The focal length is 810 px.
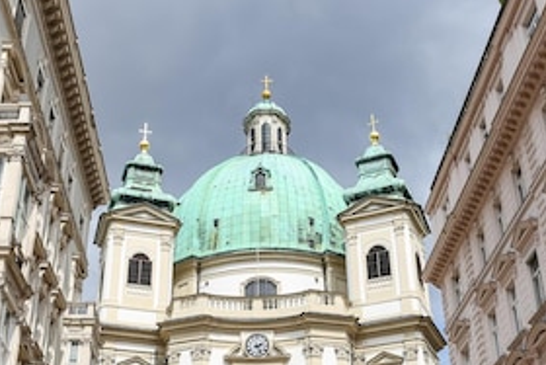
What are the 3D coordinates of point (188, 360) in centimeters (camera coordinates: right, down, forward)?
(-531, 1112, 5043)

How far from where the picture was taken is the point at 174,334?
169 ft

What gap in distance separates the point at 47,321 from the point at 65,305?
238 centimetres

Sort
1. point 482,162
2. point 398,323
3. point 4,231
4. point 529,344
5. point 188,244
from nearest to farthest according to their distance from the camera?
point 4,231 → point 529,344 → point 482,162 → point 398,323 → point 188,244

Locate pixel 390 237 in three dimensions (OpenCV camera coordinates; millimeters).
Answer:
(8017, 3739, 55183)

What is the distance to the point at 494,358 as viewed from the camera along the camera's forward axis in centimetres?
3226

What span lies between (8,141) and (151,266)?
3160 centimetres

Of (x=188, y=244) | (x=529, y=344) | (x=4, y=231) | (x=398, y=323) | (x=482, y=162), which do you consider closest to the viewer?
(x=4, y=231)

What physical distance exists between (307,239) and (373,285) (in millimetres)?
7193

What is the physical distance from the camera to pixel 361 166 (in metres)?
62.9

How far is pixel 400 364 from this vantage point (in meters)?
50.2

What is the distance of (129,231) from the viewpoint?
55880 millimetres

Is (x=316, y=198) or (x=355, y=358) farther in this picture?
(x=316, y=198)

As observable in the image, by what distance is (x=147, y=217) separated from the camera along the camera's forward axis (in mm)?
56479

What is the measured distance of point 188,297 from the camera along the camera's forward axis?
53.3 meters

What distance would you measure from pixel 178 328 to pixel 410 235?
55.2ft

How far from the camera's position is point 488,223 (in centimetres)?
3405

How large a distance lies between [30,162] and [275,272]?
107ft

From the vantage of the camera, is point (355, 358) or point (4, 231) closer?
point (4, 231)

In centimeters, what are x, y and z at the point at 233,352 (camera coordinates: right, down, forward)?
(-253, 1075, 5101)

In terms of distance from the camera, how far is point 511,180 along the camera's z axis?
31375 mm

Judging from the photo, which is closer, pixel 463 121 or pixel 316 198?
pixel 463 121

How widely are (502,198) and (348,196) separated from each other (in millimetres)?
28583
